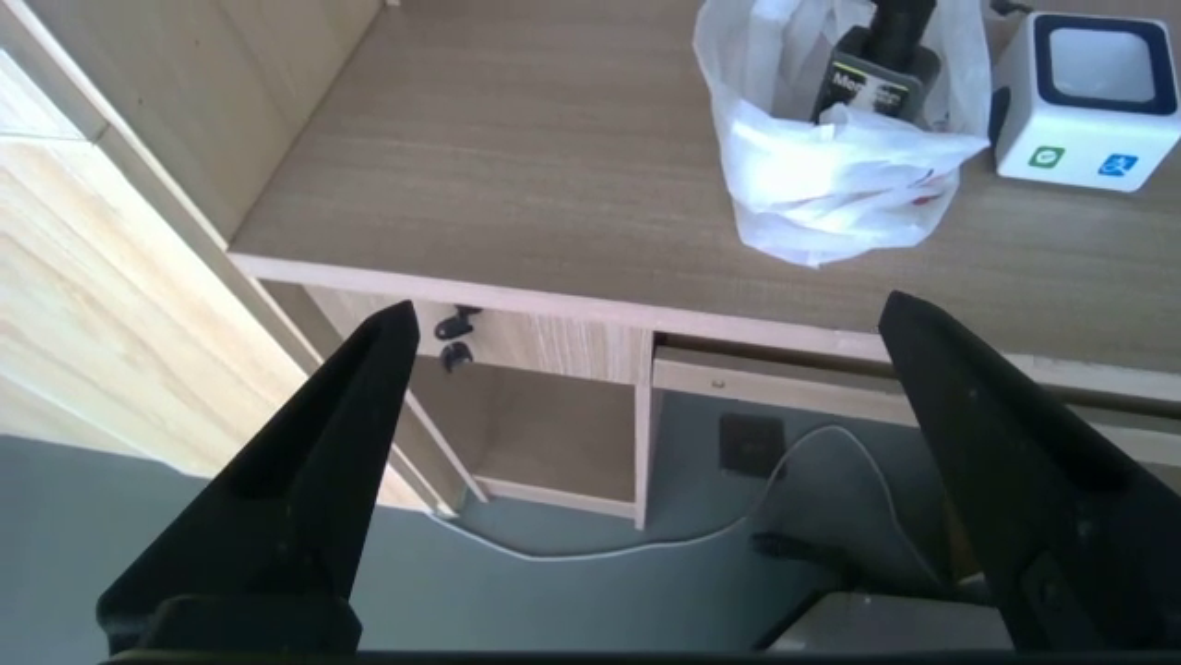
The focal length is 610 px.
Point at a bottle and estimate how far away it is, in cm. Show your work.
Position in the image: (882, 71)
Edges: (831, 60), (938, 60)
Span in pixels = 938 - 831 = 107 px
Physical span: about 5.8 cm
Depth = focal length * physical span / span in pixels = 610 * 5.8 / 107 = 33.1 cm
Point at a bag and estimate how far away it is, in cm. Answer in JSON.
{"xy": [842, 183], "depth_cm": 35.2}
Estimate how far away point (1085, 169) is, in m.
0.424
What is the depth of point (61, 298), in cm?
48.6
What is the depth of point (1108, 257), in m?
0.401
